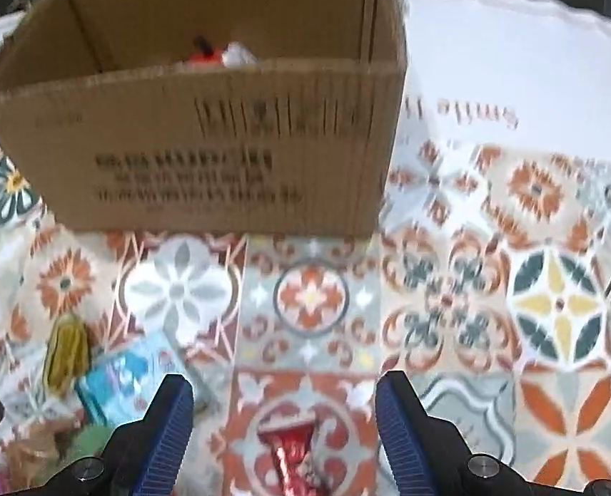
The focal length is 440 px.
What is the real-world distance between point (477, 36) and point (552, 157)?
6.88 inches

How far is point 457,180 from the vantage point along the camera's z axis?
329 mm

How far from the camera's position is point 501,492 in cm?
6.8

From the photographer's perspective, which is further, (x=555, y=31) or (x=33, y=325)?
(x=555, y=31)

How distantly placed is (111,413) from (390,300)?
0.19 m

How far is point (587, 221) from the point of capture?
1.025 ft

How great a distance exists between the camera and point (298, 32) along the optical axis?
1.005ft

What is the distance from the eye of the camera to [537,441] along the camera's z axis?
0.781 ft

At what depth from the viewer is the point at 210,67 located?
0.17 metres

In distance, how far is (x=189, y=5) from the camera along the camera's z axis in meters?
0.28

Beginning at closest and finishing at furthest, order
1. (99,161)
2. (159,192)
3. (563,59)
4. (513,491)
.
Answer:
(513,491), (99,161), (159,192), (563,59)

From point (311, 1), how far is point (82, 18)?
0.591 ft

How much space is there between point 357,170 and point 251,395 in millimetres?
148

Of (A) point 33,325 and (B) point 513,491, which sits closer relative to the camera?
(B) point 513,491

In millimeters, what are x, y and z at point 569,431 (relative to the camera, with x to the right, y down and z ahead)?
(180, 120, 239)

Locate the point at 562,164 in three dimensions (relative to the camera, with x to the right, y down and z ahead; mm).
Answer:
(228, -76, 338)

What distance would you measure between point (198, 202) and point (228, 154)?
55 mm

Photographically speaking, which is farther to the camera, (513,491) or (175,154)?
(175,154)

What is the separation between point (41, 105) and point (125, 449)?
184 mm

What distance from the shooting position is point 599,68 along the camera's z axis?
409mm

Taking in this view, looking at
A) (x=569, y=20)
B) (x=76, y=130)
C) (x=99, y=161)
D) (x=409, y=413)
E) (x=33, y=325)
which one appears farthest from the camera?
(x=569, y=20)

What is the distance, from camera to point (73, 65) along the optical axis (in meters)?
0.29

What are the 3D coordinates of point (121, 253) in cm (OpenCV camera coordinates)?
(-13.5, 0.3, 30.5)
